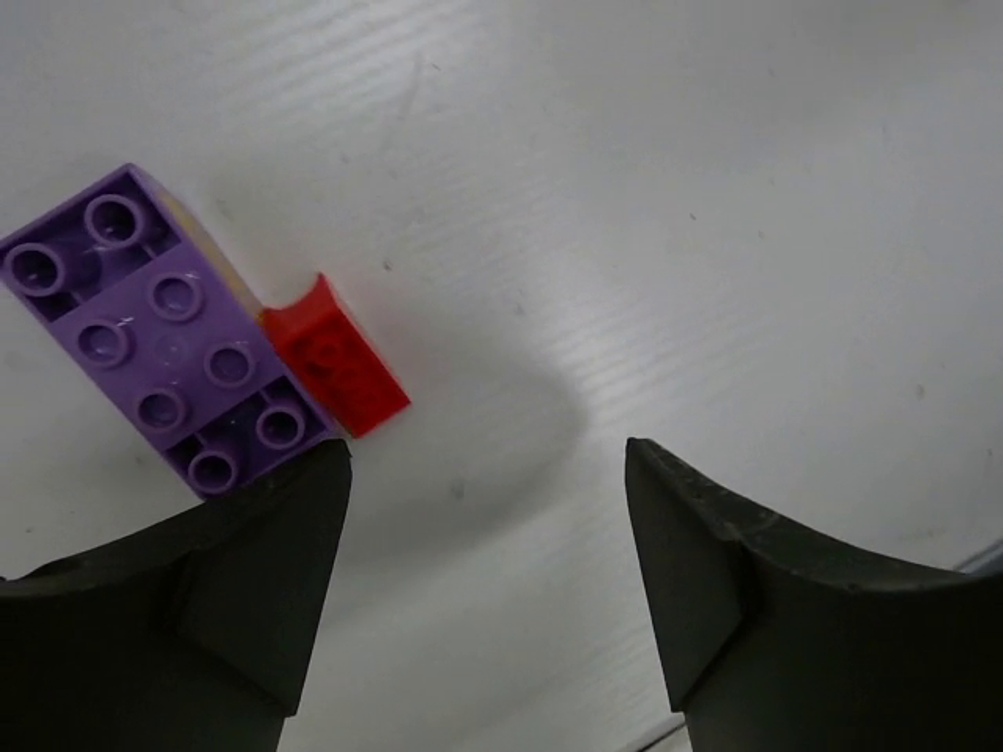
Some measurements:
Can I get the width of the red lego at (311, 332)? Approximately 1.6 cm.
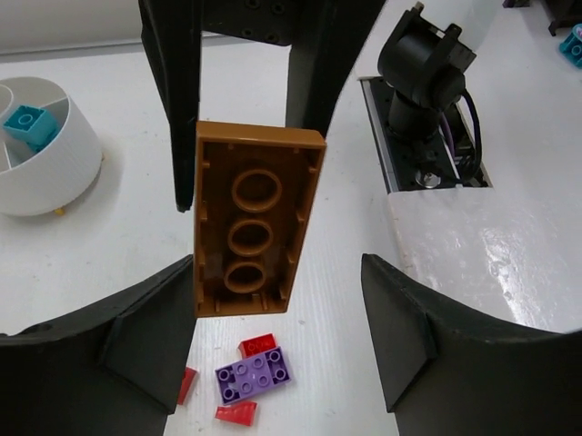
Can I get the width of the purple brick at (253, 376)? Approximately 3.1 cm.
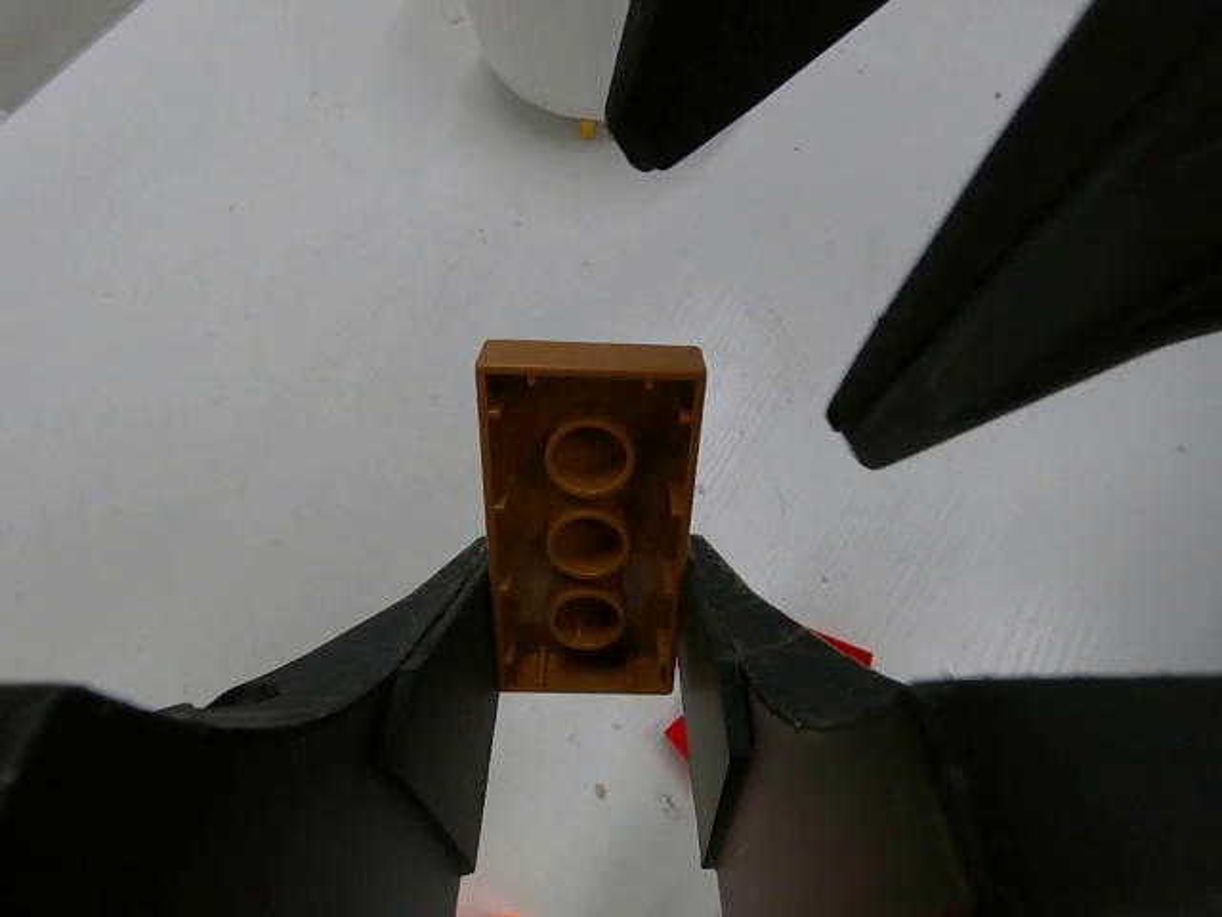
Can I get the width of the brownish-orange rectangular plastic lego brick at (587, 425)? Approximately 3.1 cm.
